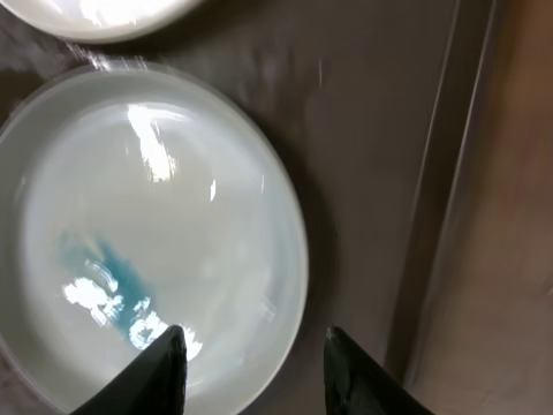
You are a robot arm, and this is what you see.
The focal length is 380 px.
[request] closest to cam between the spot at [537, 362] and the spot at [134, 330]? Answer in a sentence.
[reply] That's the spot at [537, 362].
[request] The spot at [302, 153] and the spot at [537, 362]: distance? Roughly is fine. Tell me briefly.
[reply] Around 14 centimeters.
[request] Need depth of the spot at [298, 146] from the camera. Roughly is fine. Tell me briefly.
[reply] 18 centimeters from the camera.
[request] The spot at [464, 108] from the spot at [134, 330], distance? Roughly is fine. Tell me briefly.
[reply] Close to 20 centimeters.
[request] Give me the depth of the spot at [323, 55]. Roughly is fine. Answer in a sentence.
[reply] The depth is 18 centimeters.
